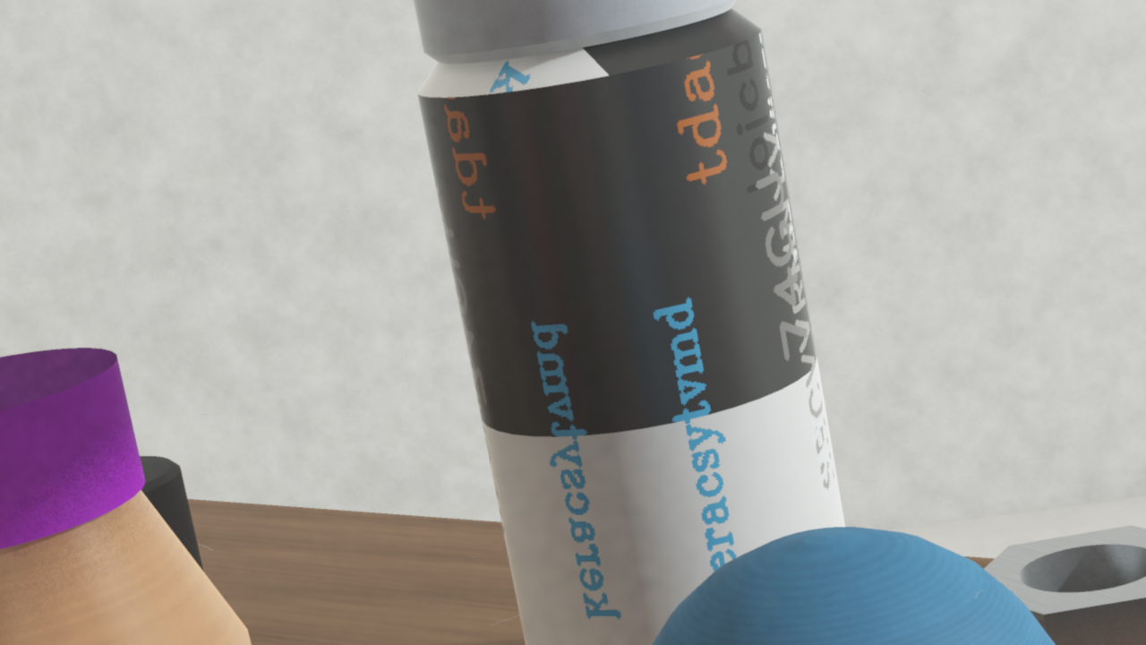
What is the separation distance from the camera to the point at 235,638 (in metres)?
0.251

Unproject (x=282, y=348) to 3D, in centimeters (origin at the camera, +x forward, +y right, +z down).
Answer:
(356.0, -41.8, 3.8)

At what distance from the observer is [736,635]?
0.949ft

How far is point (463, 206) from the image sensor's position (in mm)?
432

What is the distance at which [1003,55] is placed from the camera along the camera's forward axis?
3.320m

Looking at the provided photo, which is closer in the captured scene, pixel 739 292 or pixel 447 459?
pixel 739 292

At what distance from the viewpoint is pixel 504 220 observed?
16.71 inches

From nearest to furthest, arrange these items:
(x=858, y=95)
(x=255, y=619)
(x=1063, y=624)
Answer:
1. (x=1063, y=624)
2. (x=255, y=619)
3. (x=858, y=95)

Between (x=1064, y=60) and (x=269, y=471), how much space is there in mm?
1272

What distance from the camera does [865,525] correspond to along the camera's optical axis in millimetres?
3496

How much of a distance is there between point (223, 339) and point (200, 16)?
46.4 centimetres

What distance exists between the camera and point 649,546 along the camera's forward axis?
1.411 ft

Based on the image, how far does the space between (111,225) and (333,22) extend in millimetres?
445

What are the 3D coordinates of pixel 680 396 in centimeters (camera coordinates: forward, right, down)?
(42.5, 1.9, 1.3)

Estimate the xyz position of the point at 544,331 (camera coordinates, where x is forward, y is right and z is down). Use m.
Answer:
(0.426, -0.005, 0.001)

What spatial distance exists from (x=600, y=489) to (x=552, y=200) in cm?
5.1

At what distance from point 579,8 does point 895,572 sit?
0.497 feet

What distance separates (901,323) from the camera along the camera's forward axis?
3423 millimetres

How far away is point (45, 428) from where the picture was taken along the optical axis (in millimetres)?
236

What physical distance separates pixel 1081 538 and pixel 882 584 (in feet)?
0.541

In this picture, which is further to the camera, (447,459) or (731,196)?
(447,459)

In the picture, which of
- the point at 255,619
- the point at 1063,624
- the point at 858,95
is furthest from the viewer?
the point at 858,95
